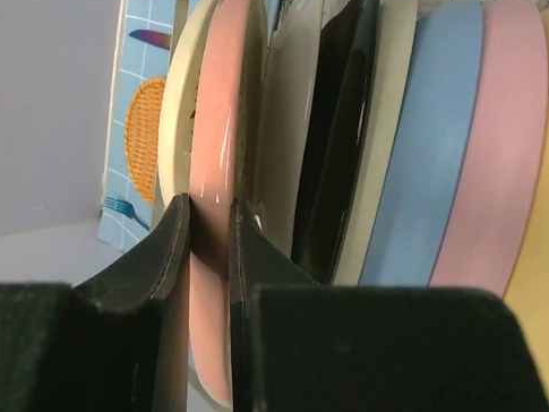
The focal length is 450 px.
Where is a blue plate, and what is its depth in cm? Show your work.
Location: (430, 140)
Opposite edges: (395, 137), (464, 152)
Size in the image = √((464 - 395)² + (152 - 137)²) = 71 px
Physical size ≈ 2.7 cm
Depth = focal length · physical size / size in the image = 450 · 2.7 / 71 = 17.1 cm
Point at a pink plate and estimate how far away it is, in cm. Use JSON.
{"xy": [496, 188], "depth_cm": 15.4}
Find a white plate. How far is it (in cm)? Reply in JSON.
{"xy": [290, 75], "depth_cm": 23.3}
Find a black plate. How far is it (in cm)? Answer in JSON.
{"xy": [348, 46], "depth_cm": 21.3}
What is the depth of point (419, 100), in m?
0.18
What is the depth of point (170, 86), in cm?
27.1
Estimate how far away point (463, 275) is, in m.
0.16
